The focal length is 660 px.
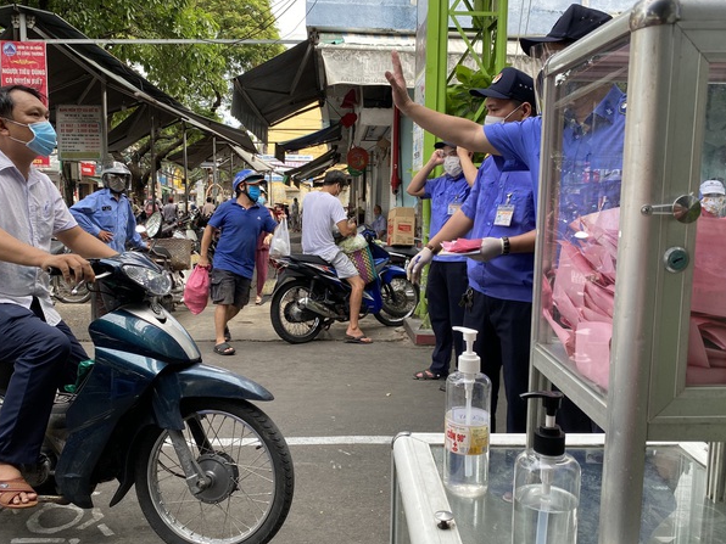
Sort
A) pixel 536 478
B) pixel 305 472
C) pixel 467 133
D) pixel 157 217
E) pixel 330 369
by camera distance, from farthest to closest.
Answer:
1. pixel 157 217
2. pixel 330 369
3. pixel 305 472
4. pixel 467 133
5. pixel 536 478

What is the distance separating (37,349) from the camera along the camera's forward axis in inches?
95.5

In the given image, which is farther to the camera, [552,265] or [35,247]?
[35,247]

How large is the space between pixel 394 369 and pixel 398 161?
459 centimetres

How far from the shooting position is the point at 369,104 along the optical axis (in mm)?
10949

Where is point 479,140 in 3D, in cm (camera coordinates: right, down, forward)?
(38, -43, 215)

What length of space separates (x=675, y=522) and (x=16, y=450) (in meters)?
2.26

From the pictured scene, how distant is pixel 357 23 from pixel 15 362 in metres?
7.79

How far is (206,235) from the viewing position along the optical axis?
6.19m

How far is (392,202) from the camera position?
9714mm

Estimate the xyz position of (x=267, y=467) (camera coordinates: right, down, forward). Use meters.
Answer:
(-0.41, 0.83, 2.78)

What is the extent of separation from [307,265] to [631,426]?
19.2ft

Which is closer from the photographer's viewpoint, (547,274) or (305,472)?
(547,274)

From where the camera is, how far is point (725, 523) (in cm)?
142

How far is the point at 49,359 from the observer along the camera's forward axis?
2432mm

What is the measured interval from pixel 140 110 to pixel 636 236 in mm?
11541

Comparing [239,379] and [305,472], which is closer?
[239,379]

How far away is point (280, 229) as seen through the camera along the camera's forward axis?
22.4ft

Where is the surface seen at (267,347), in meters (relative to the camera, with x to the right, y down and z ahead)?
(-0.95, 0.75, 6.55)

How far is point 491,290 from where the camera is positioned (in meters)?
2.73

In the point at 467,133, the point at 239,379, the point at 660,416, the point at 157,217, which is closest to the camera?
the point at 660,416

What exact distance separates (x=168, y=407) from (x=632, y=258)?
200cm

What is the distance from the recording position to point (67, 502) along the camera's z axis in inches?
102
